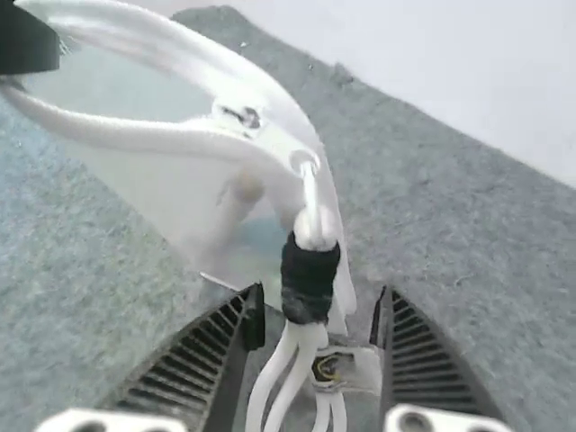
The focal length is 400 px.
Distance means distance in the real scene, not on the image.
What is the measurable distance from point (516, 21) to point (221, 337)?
1.246 feet

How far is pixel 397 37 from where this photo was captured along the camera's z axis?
0.426 metres

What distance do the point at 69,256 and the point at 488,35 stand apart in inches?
15.82

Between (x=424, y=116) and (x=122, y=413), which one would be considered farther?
(x=424, y=116)

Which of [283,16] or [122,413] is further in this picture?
[283,16]

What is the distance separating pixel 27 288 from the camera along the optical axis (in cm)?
29.0

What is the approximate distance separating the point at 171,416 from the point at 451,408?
0.055m

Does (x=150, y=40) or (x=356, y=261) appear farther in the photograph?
(x=356, y=261)

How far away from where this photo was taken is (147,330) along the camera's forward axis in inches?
10.72

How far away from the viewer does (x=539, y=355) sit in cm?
26.3

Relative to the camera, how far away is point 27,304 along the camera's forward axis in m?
0.283

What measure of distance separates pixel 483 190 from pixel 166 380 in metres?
0.340

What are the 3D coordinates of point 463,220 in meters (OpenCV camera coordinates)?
(0.139, 0.003, 0.337)

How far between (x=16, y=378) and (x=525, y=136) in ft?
1.453

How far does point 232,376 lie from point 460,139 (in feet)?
1.224

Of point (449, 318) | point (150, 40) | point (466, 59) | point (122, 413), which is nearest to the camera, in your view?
point (122, 413)

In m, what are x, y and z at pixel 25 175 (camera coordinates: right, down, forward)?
(-0.238, -0.036, 0.358)

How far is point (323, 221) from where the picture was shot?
0.366ft

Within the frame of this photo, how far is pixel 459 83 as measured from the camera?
401 mm

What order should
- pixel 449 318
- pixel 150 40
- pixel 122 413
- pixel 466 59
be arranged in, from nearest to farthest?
pixel 122 413, pixel 150 40, pixel 449 318, pixel 466 59

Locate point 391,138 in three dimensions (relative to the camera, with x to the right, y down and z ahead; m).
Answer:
(0.095, -0.078, 0.401)

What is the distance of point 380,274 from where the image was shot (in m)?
0.299

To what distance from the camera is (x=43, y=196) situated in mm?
344
